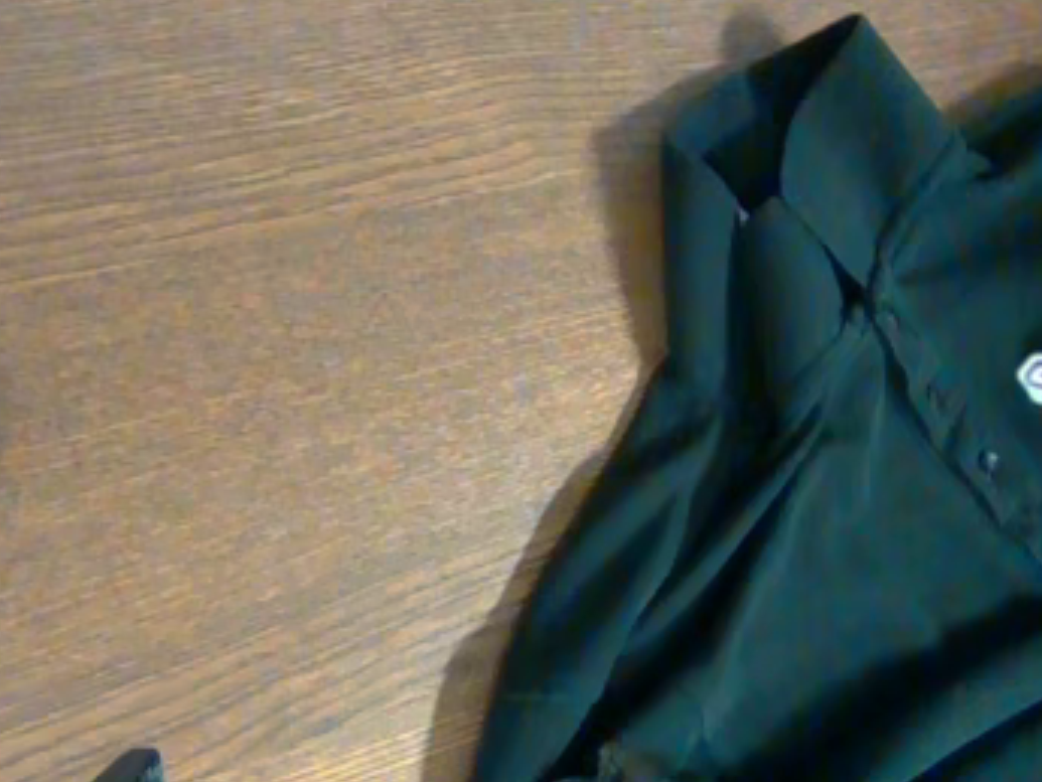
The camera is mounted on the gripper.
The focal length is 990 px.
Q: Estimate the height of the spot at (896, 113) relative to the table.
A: Its height is 0.034 metres.
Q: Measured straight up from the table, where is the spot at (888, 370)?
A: It's 0.018 metres up.
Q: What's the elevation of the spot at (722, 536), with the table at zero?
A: Its height is 0.020 metres.
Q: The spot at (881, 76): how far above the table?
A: It's 0.035 metres up.
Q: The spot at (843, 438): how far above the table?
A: It's 0.019 metres up.
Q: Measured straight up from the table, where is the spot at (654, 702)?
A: Its height is 0.017 metres.
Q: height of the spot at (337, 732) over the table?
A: Its height is 0.000 metres.
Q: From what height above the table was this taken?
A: The camera is at 0.330 metres.
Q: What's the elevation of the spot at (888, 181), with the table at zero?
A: Its height is 0.029 metres.
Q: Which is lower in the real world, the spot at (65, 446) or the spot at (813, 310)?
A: The spot at (65, 446) is lower.
